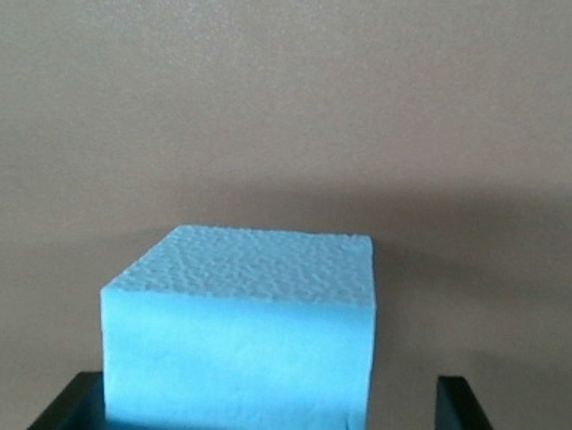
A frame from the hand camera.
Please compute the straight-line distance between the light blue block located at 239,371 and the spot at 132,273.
1.3 inches.

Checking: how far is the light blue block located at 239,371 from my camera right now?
4.9 inches.

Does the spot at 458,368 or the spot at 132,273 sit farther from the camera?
The spot at 458,368.

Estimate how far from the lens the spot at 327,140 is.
6.7 inches.

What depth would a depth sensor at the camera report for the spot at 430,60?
6.4 inches.

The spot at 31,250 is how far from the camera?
7.4 inches.

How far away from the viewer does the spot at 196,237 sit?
6.6 inches.

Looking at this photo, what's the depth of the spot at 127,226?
7.2 inches.

